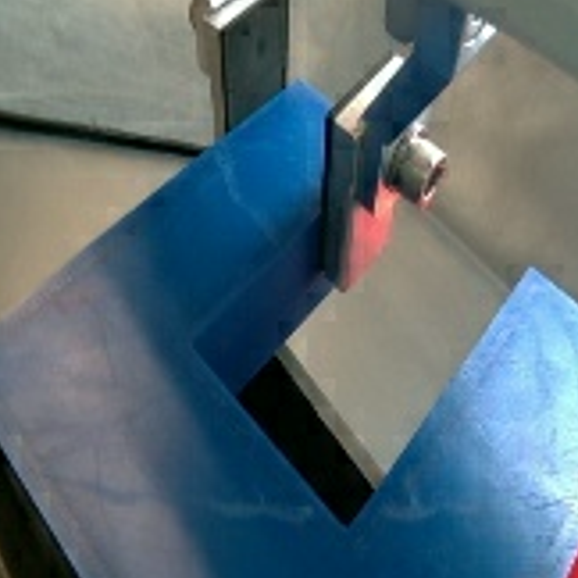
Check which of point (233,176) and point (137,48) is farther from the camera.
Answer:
point (137,48)
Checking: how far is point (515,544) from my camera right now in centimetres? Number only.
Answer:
9.5
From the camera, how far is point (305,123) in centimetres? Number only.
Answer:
14.2
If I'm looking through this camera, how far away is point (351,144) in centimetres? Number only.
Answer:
11.1
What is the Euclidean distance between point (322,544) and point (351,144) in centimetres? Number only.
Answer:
5.7
